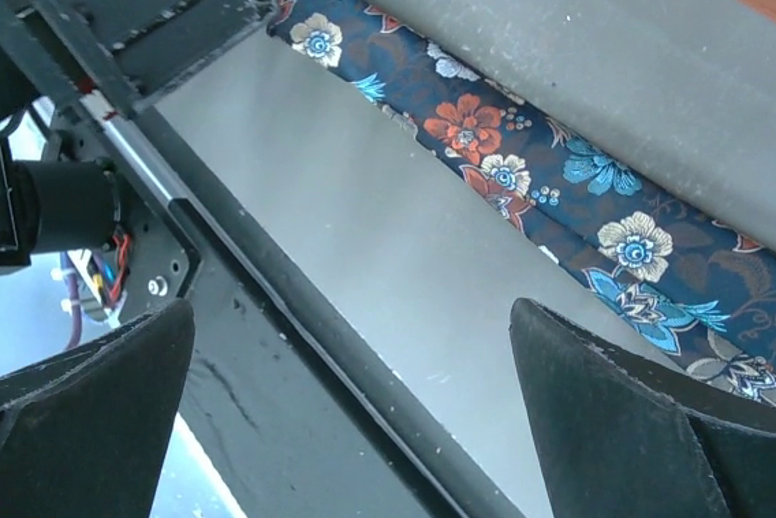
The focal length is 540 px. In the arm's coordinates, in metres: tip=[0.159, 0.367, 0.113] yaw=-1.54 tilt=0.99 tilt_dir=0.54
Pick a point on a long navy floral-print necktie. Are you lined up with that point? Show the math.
Long navy floral-print necktie: at (709, 295)
Where the gripper would land if lowered vertically: (491, 277)
Offset right in the picture ≈ 0.081 m
Offset up in the picture ≈ 0.002 m
Picture right, in the arm's axes = (cos(yaw), sin(yaw)) = (cos(-1.54), sin(-1.54)) = (0.031, -1.000)
Picture up, in the arm's axes = (-sin(yaw), cos(yaw)) = (1.000, 0.031)
Move = offset right · picture right + offset up · picture up = 0.081 · (0.031, -1.000) + 0.002 · (1.000, 0.031) = (0.005, -0.081) m
New position = tip + move = (0.159, 0.367) + (0.005, -0.081) = (0.164, 0.286) m
Distance to move = √(0.005² + (-0.081)²) = 0.081 m
Lined up (within 0.02 m)? 0.081 ≥ 0.02, so no
